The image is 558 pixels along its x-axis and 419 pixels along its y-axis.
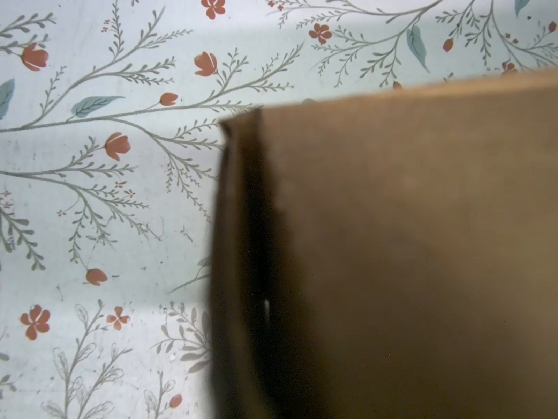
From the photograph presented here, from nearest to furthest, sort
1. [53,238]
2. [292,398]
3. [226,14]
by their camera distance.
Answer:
[292,398]
[53,238]
[226,14]

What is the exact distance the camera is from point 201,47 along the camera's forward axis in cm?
15.3

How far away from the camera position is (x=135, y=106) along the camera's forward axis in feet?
0.47

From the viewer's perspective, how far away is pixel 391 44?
168 mm

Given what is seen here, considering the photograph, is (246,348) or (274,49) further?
(274,49)

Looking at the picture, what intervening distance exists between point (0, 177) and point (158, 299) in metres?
0.12

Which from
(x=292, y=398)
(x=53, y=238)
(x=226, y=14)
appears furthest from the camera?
(x=226, y=14)

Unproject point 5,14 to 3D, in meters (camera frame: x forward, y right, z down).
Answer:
(0.140, -0.173, -0.115)

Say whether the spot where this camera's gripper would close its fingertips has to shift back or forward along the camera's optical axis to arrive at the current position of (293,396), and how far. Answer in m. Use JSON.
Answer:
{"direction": "back", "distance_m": 0.030}

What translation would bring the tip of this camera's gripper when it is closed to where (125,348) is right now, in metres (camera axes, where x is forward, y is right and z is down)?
(0.039, -0.085, 0.024)

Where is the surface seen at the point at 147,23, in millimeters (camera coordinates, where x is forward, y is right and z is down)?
(150, -87, -114)

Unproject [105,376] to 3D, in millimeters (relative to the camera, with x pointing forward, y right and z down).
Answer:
(130, -100, 89)

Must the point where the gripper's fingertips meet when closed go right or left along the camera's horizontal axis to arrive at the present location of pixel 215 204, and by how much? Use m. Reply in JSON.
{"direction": "left", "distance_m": 0.036}

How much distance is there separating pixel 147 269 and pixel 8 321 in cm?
8.0

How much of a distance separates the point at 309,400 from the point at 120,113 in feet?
0.56

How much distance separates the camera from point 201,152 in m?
0.15

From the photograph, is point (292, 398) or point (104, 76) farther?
point (104, 76)

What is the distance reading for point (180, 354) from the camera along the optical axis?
136 millimetres

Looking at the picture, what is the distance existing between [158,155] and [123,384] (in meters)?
0.13

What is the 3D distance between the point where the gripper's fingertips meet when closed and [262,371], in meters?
0.06

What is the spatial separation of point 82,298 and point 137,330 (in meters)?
0.04

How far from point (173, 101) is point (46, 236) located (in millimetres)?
107

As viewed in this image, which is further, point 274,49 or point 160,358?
point 274,49

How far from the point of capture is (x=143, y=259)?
0.14 meters

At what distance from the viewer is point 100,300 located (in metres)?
0.13

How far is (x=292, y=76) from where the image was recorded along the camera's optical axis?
158 millimetres

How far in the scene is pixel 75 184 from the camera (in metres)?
0.14
